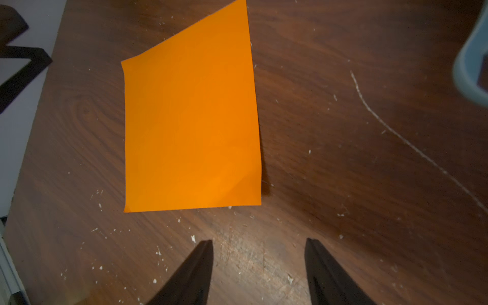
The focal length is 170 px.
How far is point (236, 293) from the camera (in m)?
0.149
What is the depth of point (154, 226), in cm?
19.5
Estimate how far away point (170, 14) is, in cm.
22.3
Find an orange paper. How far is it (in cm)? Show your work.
Pixel: (194, 154)
Endpoints: (184, 30), (193, 208)
Size in pixels = sqrt((193 - 184)^2 + (208 - 30)^2) = 178 px
Real size ≈ 19.8 cm
Distance = focal length * real size / size in pixels = 170 * 19.8 / 178 = 18.9 cm
